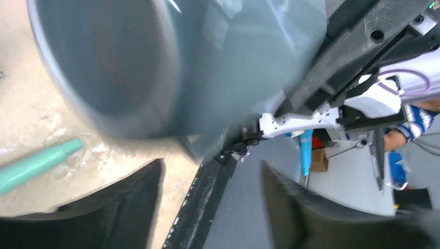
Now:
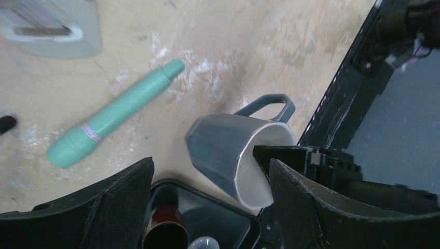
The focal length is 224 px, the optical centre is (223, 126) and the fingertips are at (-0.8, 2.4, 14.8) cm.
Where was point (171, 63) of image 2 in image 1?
[70, 141]
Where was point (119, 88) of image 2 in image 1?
[1, 161]
